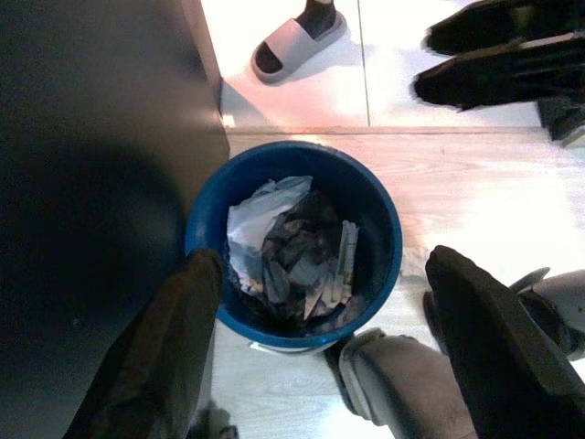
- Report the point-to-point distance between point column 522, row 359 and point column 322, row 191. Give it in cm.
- 54.0 cm
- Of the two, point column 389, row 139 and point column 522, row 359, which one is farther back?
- point column 389, row 139
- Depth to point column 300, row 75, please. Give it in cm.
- 85.0 cm
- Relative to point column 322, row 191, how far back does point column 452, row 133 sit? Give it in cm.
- 21.9 cm
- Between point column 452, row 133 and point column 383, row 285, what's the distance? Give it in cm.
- 49.5 cm
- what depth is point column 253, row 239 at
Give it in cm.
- 54.0 cm
